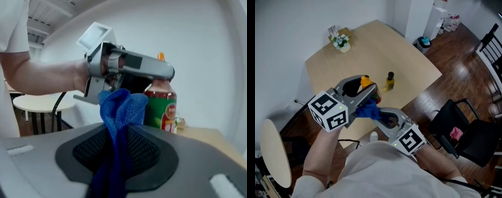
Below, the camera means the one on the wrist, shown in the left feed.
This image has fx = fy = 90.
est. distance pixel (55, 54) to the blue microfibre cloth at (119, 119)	288.1 cm.
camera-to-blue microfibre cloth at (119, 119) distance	10.3 cm.
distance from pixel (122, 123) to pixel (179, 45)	108.1 cm.
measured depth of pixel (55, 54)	191.4 cm.
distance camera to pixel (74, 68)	15.4 cm.
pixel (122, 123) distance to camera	10.3 cm.
